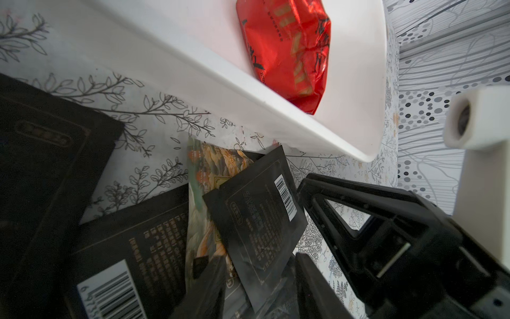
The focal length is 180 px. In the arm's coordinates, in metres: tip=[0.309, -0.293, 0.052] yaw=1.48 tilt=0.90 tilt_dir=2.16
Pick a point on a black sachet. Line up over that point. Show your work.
Black sachet: at (259, 220)
Going straight down, the gripper lands at: (233, 249)
Offset right in the image ~ 0.024 m
Offset up in the image ~ 0.012 m
Image right, in the arm's axes = (cos(yaw), sin(yaw)) = (cos(1.48), sin(1.48)) = (0.091, 0.996)
Image up, in the arm's axes = (-sin(yaw), cos(yaw)) = (-0.996, 0.091)
Move = offset right * image right + offset up * image up = 0.024 * (0.091, 0.996) + 0.012 * (-0.996, 0.091) = (-0.010, 0.025) m
Target = tip + move = (0.309, -0.293) + (-0.010, 0.025) = (0.299, -0.268) m
Length of the move = sqrt((-0.010)**2 + 0.025**2) = 0.027 m
Already lined up (within 0.02 m)? 0.027 >= 0.02, so no
